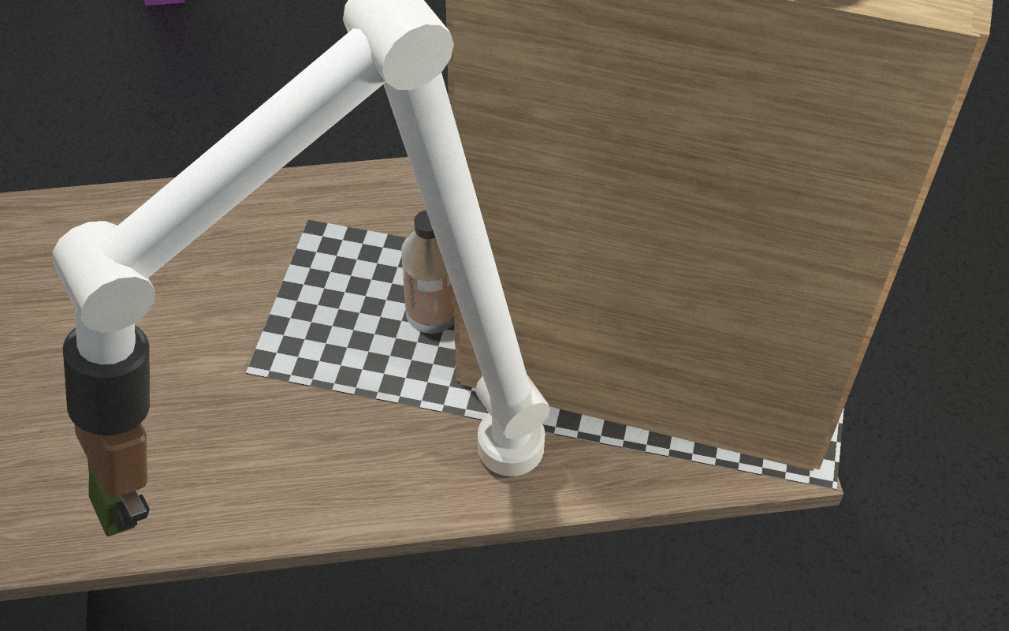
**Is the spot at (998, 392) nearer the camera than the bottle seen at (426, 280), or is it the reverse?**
Closer: the bottle seen at (426, 280)

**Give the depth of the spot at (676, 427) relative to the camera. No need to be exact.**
It's 1.5 m away.

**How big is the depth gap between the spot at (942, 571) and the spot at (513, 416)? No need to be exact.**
1.0 m, approximately.

